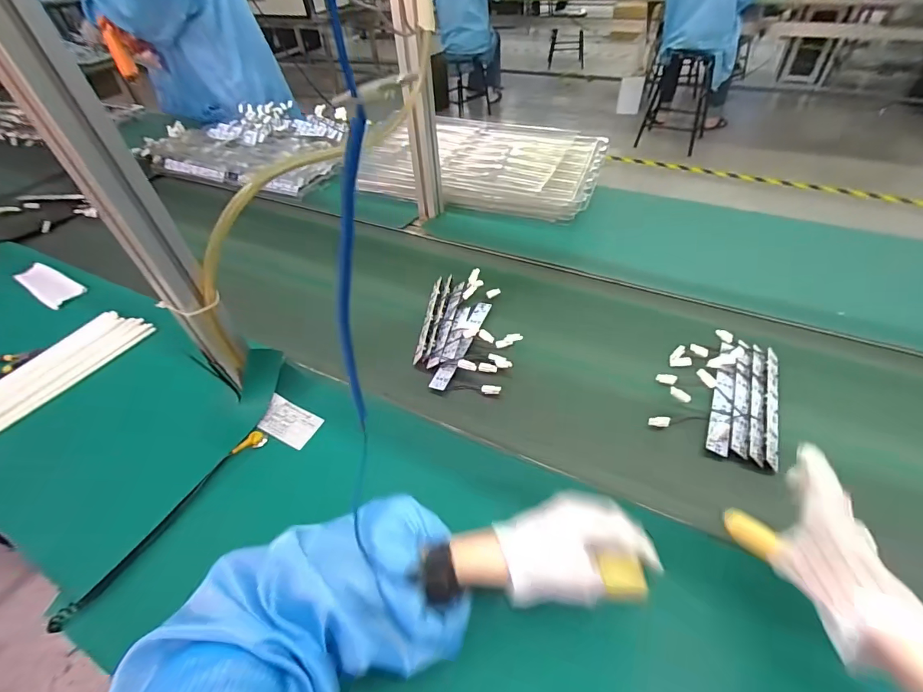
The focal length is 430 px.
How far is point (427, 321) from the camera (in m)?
0.701
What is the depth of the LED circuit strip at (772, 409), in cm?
55.2
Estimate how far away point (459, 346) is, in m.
0.664
